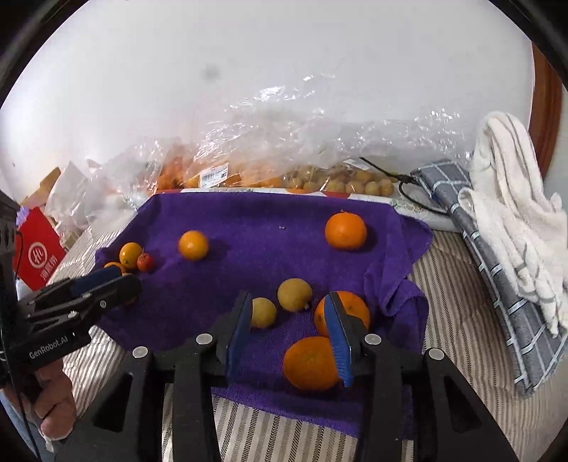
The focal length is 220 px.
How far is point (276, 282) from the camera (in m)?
0.200
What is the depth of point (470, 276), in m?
0.183
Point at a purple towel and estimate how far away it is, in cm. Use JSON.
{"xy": [265, 239], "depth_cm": 24.4}
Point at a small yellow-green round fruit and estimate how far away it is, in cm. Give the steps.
Location: (263, 308)
Edge pixels: (263, 328), (265, 297)
Apparent span = sqrt((265 - 263)^2 + (328 - 297)^2) = 31 px
True span: about 2.4 cm
Depth = focal length * true span / apparent span = 220 * 2.4 / 31 = 17.0 cm
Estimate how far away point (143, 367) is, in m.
0.053
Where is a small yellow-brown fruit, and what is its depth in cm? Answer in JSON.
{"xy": [354, 186], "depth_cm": 28.8}
